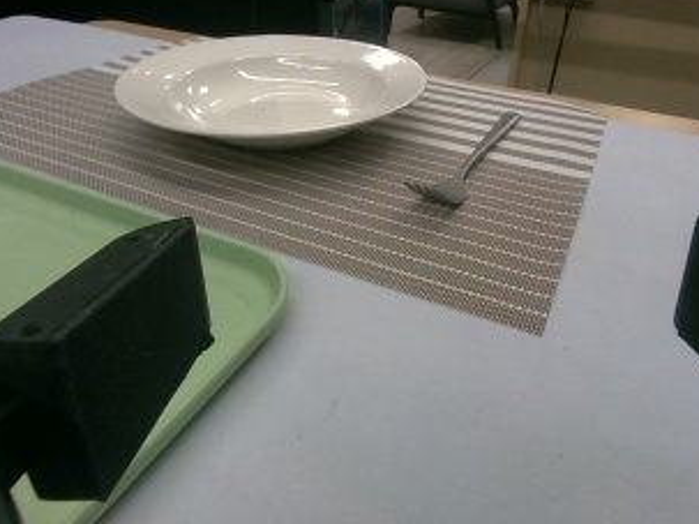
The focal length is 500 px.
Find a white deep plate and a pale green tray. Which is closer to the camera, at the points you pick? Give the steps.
White deep plate: pixel (268, 91), depth ~ 40.6 cm
Pale green tray: pixel (10, 225), depth ~ 25.2 cm
Depths: 25.2 < 40.6
Closer to the camera: pale green tray
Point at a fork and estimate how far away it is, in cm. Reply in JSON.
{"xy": [448, 192], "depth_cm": 29.7}
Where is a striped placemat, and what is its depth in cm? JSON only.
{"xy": [314, 201], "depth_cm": 29.0}
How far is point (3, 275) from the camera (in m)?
0.222
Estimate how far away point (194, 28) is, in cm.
127.0
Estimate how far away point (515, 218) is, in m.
0.285
